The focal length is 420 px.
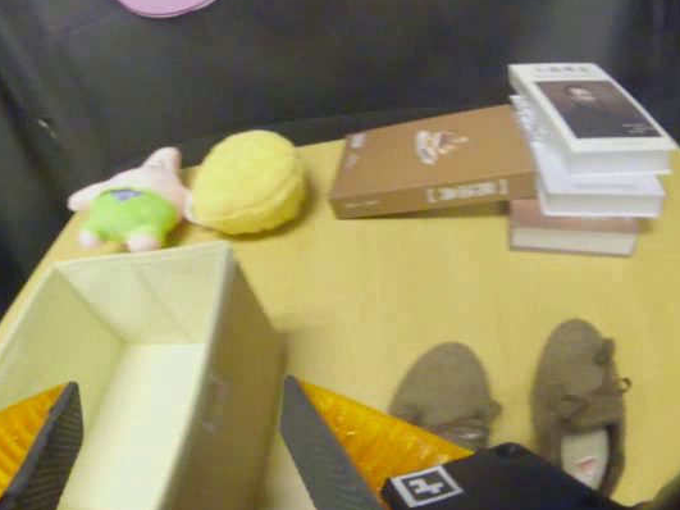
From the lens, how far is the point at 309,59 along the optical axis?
73.4cm

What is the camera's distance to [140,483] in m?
0.309

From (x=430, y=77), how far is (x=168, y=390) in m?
0.766

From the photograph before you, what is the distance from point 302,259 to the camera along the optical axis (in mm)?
525

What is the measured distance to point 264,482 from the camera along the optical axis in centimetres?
31.5

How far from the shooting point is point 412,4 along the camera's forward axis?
2.119 feet

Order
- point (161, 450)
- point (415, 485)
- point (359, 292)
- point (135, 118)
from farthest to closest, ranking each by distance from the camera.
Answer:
point (135, 118) → point (359, 292) → point (161, 450) → point (415, 485)

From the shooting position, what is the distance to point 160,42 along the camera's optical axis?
676 millimetres

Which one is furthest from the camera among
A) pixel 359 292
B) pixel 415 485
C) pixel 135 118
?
pixel 135 118

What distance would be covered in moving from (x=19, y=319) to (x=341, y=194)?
1.349 feet

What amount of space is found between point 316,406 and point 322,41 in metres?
0.772

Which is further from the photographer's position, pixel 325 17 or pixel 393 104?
pixel 393 104

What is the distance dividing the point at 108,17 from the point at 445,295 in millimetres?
817

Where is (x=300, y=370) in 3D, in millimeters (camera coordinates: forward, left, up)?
(403, 33, -130)

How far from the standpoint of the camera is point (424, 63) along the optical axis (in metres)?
0.744

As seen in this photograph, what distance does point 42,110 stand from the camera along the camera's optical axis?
0.711m

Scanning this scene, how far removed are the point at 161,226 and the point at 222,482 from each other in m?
0.426

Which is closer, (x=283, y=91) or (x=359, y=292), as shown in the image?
(x=359, y=292)

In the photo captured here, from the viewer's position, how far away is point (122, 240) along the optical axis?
536mm

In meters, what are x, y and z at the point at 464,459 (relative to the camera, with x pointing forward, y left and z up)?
(0.091, -0.037, -0.057)

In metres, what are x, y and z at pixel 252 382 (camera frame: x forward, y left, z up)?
(0.318, 0.063, -0.117)

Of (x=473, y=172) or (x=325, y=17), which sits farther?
(x=325, y=17)

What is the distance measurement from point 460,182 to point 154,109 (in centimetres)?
66.8
